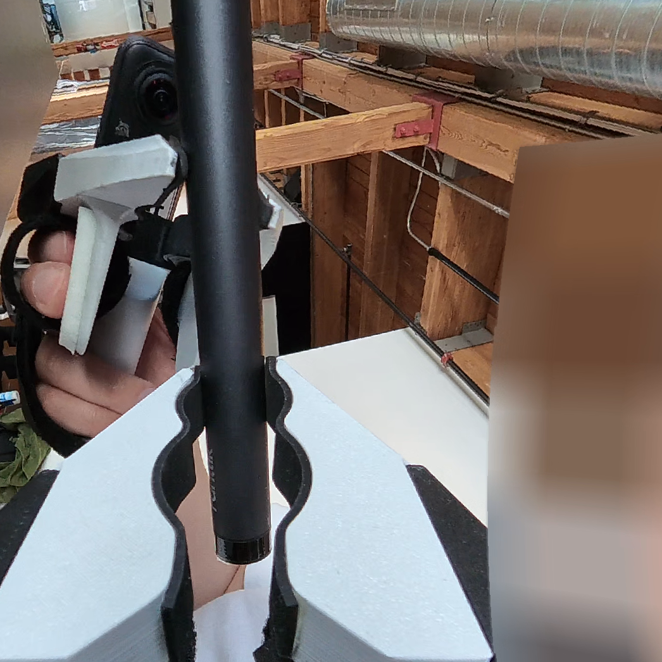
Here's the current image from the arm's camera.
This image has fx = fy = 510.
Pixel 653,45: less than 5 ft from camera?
No
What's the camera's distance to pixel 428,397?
Maybe 10.7 ft.
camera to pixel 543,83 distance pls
I'd say 10.1 ft.
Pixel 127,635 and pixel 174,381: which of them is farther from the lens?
Looks like pixel 174,381.
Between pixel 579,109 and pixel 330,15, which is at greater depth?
Pixel 330,15, by depth.
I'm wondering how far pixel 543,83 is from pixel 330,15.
It comes to 5.3 ft.
